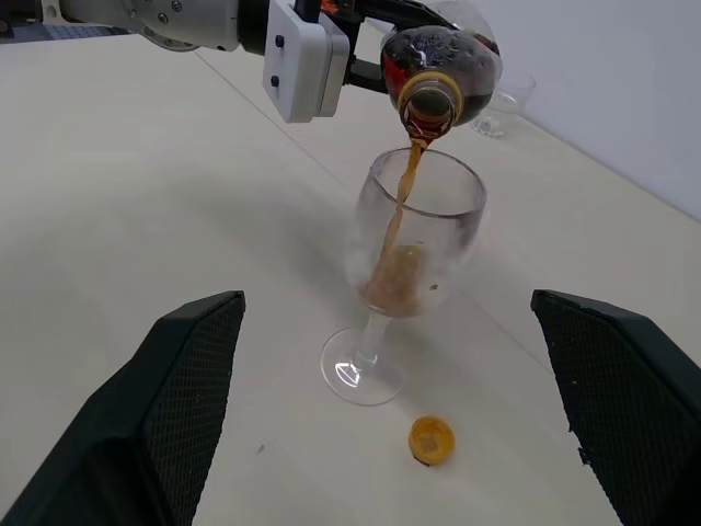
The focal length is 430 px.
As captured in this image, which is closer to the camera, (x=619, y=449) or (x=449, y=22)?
(x=619, y=449)

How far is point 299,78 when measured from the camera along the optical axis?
21.6 centimetres

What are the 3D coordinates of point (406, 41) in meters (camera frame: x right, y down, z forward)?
(0.029, -0.103, 0.199)

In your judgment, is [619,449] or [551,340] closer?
[619,449]

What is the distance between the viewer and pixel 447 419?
312mm

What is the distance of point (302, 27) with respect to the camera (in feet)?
0.671

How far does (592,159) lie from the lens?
25.22 inches

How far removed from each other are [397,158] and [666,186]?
562mm

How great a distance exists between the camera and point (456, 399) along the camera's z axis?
1.067 feet

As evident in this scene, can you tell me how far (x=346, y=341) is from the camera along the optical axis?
13.58 inches

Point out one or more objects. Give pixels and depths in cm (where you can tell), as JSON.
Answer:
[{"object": "short clear tumbler", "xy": [506, 99]}, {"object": "dark brown drink", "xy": [397, 214], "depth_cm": 19.7}]

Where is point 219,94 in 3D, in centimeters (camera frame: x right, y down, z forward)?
(-16.9, -22.7, 57.9)

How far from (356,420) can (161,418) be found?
25.9 cm

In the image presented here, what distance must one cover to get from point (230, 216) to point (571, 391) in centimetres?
37.7

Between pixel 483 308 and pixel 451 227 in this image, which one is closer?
pixel 451 227

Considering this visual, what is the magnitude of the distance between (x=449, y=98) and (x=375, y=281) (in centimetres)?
9.6

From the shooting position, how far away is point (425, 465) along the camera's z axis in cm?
28.4

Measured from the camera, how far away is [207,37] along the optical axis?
0.261 metres
